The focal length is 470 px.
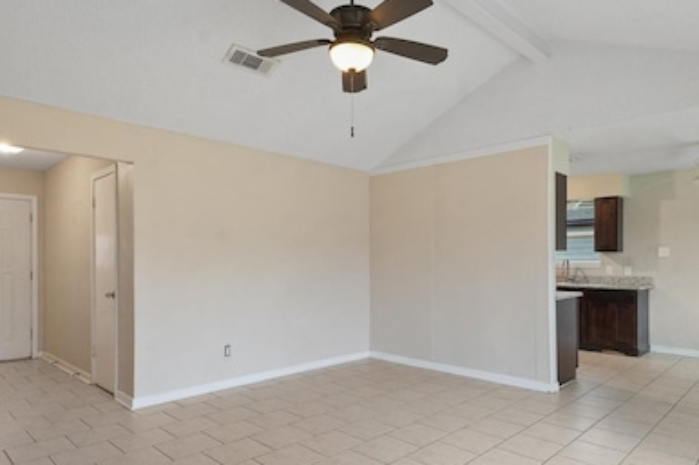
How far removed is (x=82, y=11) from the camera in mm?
3056

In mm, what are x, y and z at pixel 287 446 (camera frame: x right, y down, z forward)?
(-410, 1458, 3116)

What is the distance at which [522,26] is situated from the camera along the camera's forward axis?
12.0ft

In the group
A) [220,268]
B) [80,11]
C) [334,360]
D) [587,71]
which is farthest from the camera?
[334,360]

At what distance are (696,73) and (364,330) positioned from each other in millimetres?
4270

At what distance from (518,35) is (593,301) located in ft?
13.0

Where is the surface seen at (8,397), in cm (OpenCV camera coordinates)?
(-312, 154, 447)

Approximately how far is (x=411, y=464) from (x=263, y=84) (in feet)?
10.3

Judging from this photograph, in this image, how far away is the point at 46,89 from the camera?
359 centimetres

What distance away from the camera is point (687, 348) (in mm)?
5587

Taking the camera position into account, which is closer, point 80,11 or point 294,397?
point 80,11

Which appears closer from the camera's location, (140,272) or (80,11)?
(80,11)

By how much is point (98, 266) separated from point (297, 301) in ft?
6.61

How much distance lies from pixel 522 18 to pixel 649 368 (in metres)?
4.05

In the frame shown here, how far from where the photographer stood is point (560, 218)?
14.7 feet

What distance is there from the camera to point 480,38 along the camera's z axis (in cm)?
393

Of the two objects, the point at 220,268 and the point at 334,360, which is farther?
the point at 334,360

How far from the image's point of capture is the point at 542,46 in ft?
12.9

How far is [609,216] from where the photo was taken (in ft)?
20.2

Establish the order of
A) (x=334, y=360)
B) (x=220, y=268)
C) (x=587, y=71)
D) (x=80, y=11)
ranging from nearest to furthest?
(x=80, y=11), (x=587, y=71), (x=220, y=268), (x=334, y=360)

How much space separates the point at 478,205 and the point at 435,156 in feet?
2.65

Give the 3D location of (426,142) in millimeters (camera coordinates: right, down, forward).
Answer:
(895, -1002, 5306)

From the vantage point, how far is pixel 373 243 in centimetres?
601
